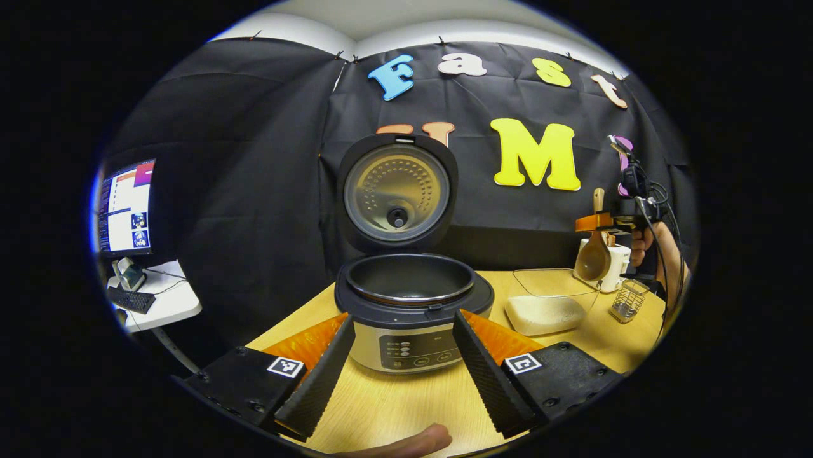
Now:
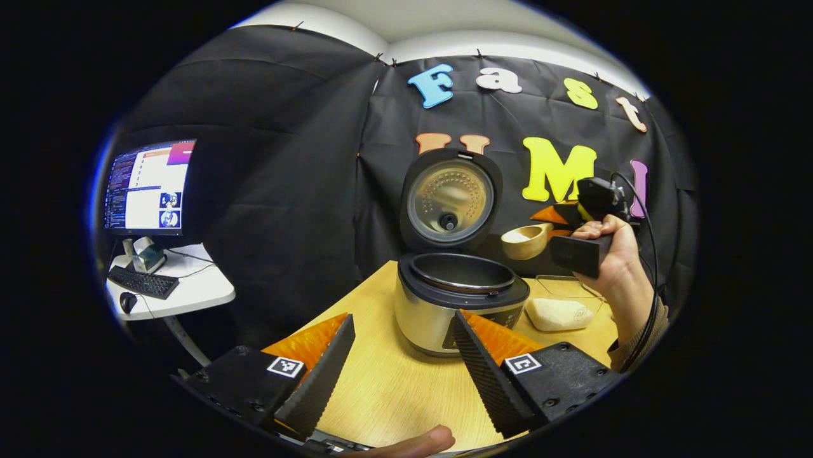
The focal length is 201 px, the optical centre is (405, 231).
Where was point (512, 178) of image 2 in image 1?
[480, 163]
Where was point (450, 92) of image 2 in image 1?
[411, 81]
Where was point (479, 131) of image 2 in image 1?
[443, 117]
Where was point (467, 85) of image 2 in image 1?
[428, 73]
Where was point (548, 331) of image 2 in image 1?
[530, 335]
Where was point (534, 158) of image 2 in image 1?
[504, 140]
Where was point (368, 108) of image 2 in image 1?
[328, 107]
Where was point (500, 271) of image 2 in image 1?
[456, 274]
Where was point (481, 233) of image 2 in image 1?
[440, 227]
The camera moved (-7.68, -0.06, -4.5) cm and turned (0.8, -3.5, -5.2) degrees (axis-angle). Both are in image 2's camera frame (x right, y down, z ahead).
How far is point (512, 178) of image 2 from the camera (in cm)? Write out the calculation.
Same point in image 1: (480, 163)
Lens distortion: too large to triangulate
Estimated depth ~ 64.7 cm
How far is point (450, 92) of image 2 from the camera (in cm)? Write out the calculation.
Same point in image 1: (411, 81)
Lens distortion: too large to triangulate
Estimated depth ~ 71.3 cm
